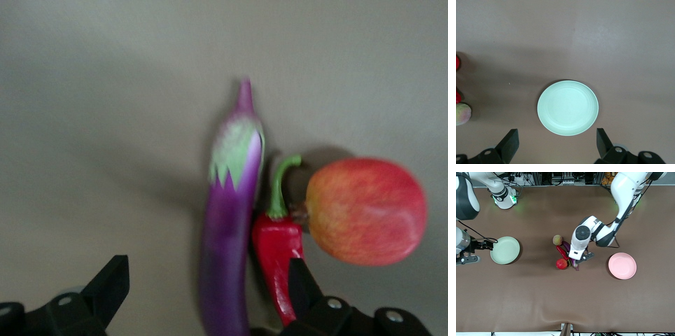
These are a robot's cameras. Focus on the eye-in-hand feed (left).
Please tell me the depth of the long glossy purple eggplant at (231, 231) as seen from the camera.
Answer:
About 20.5 centimetres.
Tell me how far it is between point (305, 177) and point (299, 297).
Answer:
Approximately 11.5 centimetres.
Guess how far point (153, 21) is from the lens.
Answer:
19.4 centimetres or so.
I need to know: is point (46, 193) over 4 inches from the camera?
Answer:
Yes
